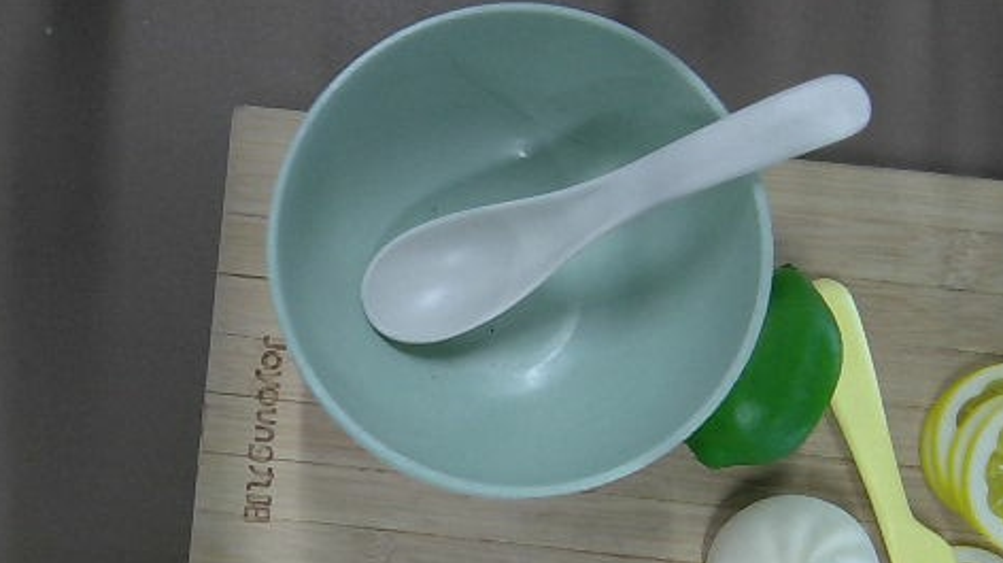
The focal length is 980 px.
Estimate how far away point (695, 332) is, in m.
0.282
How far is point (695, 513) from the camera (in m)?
0.367
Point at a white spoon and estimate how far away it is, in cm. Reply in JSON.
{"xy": [462, 266], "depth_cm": 30.3}
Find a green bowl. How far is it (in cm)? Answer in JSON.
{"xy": [511, 100], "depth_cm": 29.9}
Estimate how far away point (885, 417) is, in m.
0.361
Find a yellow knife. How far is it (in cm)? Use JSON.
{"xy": [921, 557], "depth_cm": 36.2}
